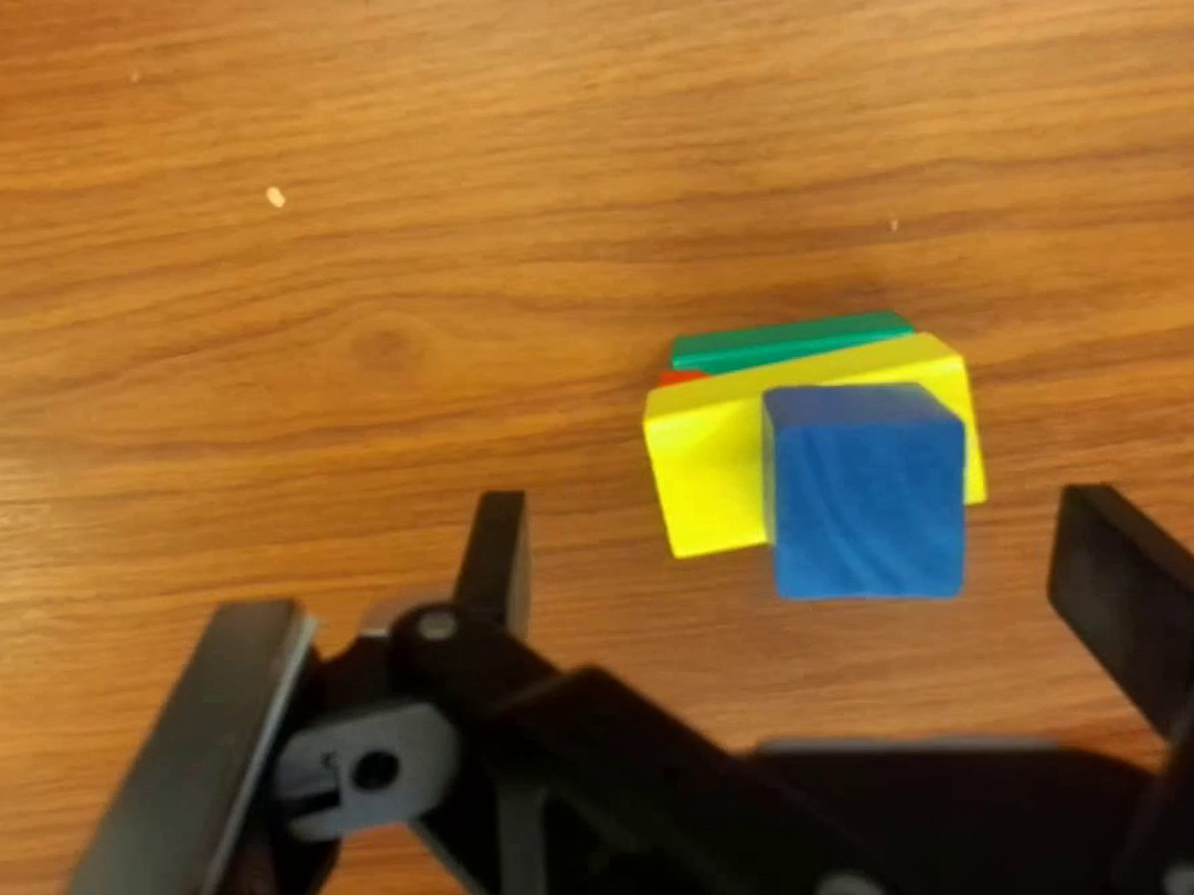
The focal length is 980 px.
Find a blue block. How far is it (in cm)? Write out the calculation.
Pixel: (859, 442)
Edges: (864, 385), (864, 596)
Apparent span = 596 − 385 = 211 px
Actual span ≈ 3.9 cm
Distance = focal length × actual span ÷ apparent span = 980 × 3.9 ÷ 211 = 18.1 cm
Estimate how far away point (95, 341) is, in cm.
28.6
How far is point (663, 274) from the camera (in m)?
0.27
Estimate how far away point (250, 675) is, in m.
0.10
